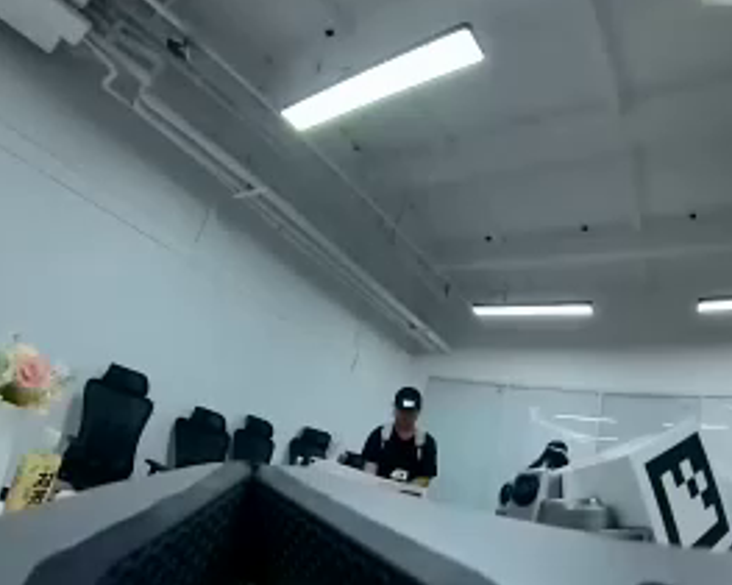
1. is the point at (137, 299) further away than 4ft from cam
yes
2. If you measured straight from the point at (530, 9) to the point at (407, 249) with a ruler, what would you get? Round it.
about 10ft
3. Tell me if the point at (407, 249) is nearer to the camera than 31ft.
yes
4. Along the viewing direction, how far away is the point at (530, 9)? Round it.
about 8ft
5. Using depth, how far is the point at (232, 4) from the point at (468, 349)? Round it.
about 16ft
6. which one closer to camera, the point at (224, 288) or the point at (232, 4)?
the point at (232, 4)
7. I need to know which of the point at (87, 157) and the point at (468, 349) is farther from the camera.
the point at (468, 349)
8. What distance is there between the point at (87, 157) and the point at (224, 288)? Round it.
about 5ft
